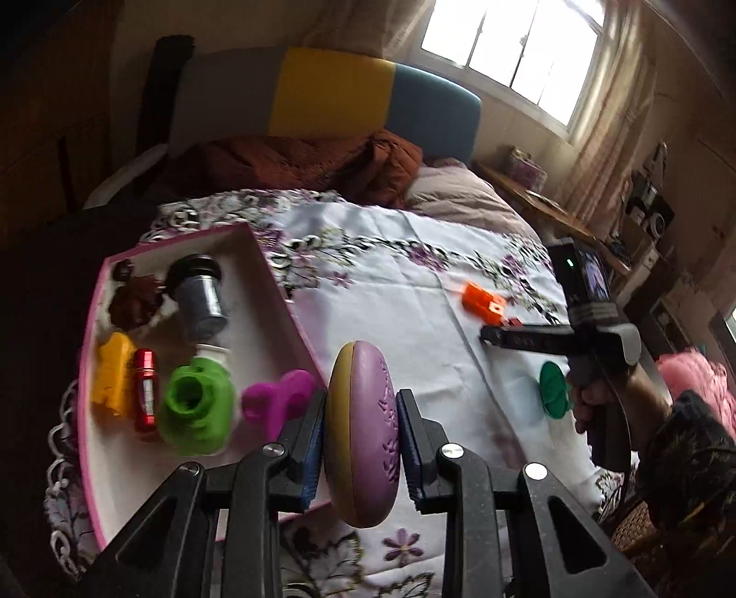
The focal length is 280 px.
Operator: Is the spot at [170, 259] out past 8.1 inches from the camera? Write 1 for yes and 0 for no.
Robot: 1
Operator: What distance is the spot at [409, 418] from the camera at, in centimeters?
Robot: 10 centimeters or so.
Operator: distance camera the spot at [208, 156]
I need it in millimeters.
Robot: 580 millimeters.
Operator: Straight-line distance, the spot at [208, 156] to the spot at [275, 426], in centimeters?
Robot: Around 76 centimeters.
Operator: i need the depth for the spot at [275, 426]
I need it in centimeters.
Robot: 14 centimeters from the camera.
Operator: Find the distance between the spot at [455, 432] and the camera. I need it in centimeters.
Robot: Roughly 22 centimeters from the viewpoint.
